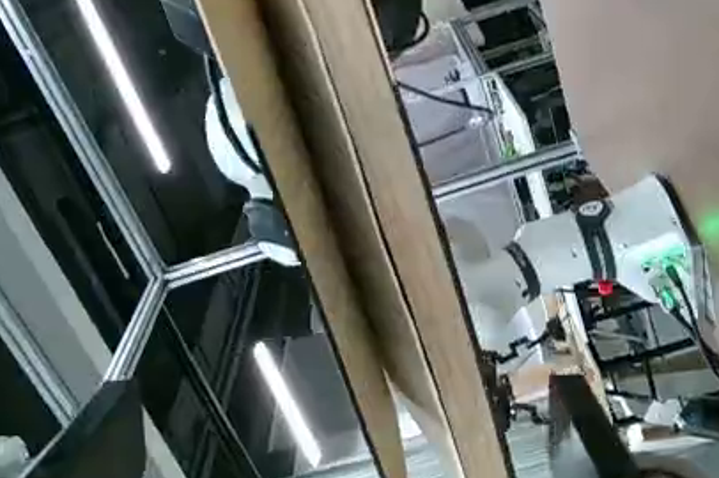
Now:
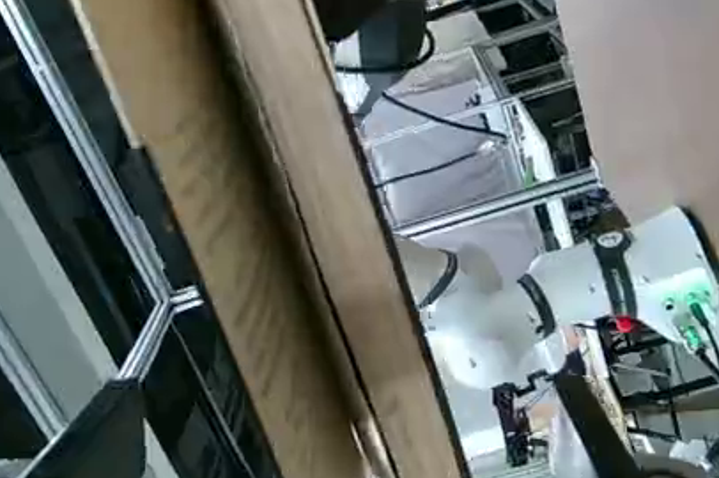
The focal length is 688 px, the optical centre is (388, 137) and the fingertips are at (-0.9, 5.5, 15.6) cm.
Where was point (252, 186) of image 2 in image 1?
[316, 185]
